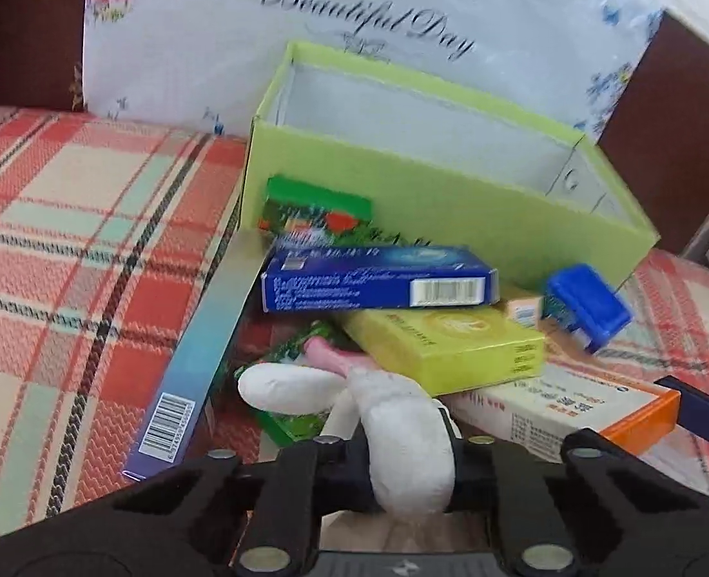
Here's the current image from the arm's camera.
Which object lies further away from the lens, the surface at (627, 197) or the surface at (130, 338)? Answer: It's the surface at (627, 197).
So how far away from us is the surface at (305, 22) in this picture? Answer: 33.8 centimeters or so.
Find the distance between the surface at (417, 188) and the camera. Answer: I'd say 26.5 centimeters.
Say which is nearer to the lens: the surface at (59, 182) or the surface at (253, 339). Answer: The surface at (253, 339).
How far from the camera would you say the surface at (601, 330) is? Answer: Roughly 25.8 centimeters.
